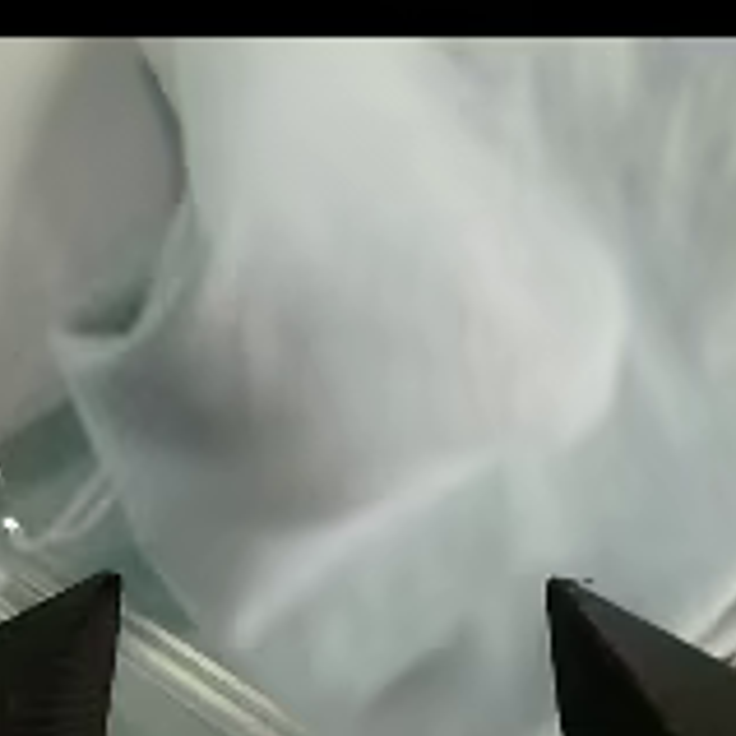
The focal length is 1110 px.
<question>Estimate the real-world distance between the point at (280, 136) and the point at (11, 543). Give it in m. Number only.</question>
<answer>0.079</answer>
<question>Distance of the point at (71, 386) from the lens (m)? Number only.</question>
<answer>0.173</answer>
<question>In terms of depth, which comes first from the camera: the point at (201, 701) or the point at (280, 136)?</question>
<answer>point at (280, 136)</answer>
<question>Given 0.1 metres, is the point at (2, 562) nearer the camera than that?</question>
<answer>No</answer>
